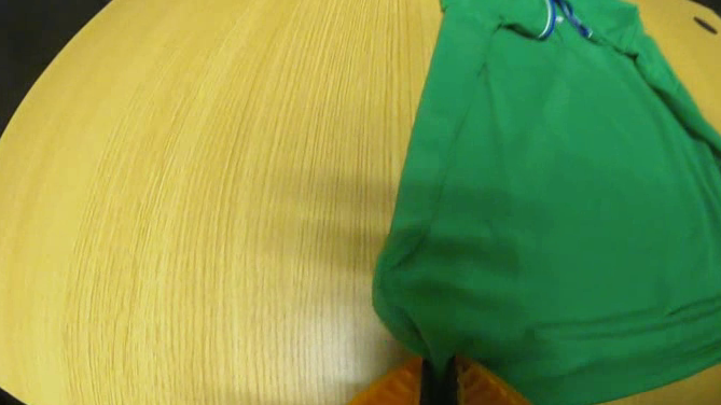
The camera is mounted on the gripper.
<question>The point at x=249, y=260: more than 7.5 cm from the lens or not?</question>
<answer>Yes</answer>
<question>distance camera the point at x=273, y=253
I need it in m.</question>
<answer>That's 0.171 m.</answer>
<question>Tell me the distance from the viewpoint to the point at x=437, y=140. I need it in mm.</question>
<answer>192 mm from the camera.</answer>
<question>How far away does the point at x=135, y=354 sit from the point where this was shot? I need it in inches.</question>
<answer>The camera is 6.0 in from the point at x=135, y=354.</answer>
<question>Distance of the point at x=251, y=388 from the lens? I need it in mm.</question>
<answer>About 143 mm from the camera.</answer>
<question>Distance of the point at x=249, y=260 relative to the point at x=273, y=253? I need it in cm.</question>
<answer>1.4 cm</answer>
